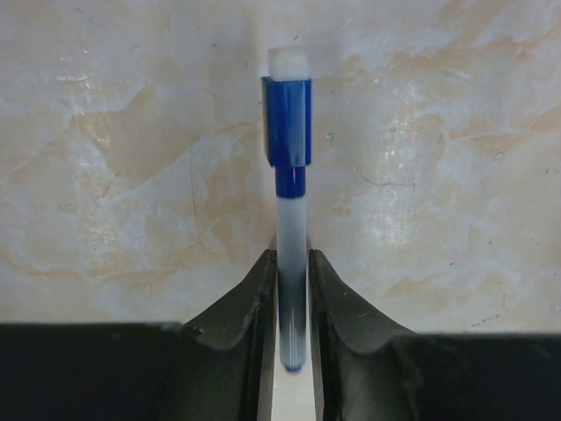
Input: Estimate depth: the point at (206,247). Answer in millimetres.
Output: Relative to the camera, the point at (206,247) sits at a depth of 150 mm.
Input: Does the point at (497,62) lie farther from the camera than the point at (536,324)?
Output: nope
Input: The point at (300,111) vs the point at (517,72): is the first one nearer the camera?
Output: yep
Input: how far away is the point at (417,29) from the camera in this shot
Answer in millimetres.
Output: From the viewpoint of this photo, the point at (417,29) is 128 mm away.
Input: What's the camera depth reading for the point at (108,70), in millimetres?
Output: From the look of it, the point at (108,70) is 126 mm from the camera.
Input: Find the real distance, not the image one, between the point at (517,72) and the point at (300,111). Answer in millimetres.
Output: The point at (517,72) and the point at (300,111) sit about 94 mm from each other.
Input: What's the distance between the point at (497,62) and the point at (108,70), in millimetres?
Output: The 3D distance between the point at (497,62) and the point at (108,70) comes to 135 mm.
